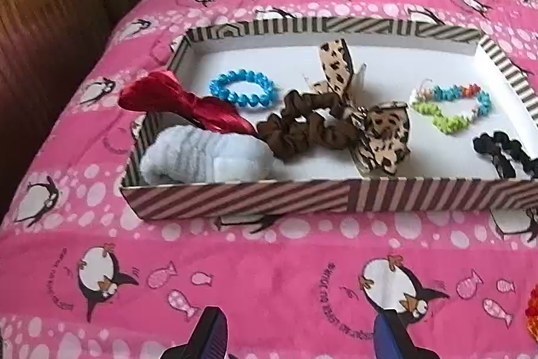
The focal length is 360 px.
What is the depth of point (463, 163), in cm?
26.0
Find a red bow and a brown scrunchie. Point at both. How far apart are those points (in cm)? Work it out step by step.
Red bow: at (158, 91), depth ~ 24.4 cm
Brown scrunchie: at (288, 136), depth ~ 25.5 cm
Difference in the image plane ~ 10.6 cm
Depth difference = 25.5 - 24.4 = 1.1 cm
Straight-line distance = sqrt(difference in the image plane**2 + depth difference**2) = sqrt(10.6**2 + 1.1**2) = 10.7 cm
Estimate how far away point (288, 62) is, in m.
0.335
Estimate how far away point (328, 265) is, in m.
0.219
